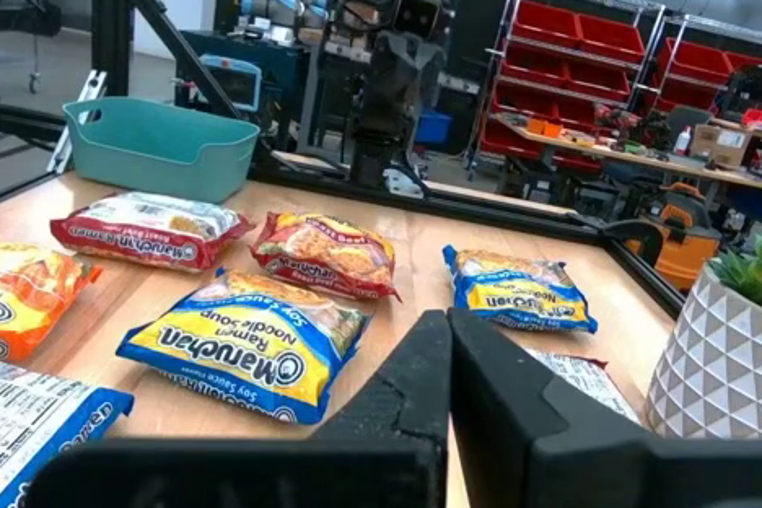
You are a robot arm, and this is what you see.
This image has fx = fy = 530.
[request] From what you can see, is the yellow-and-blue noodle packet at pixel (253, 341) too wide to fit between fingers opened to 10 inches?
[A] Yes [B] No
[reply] B
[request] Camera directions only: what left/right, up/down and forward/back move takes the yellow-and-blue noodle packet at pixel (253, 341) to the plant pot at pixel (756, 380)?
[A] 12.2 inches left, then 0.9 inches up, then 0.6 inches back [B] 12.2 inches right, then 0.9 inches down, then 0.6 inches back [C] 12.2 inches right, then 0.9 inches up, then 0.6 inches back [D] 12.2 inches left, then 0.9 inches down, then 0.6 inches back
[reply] B
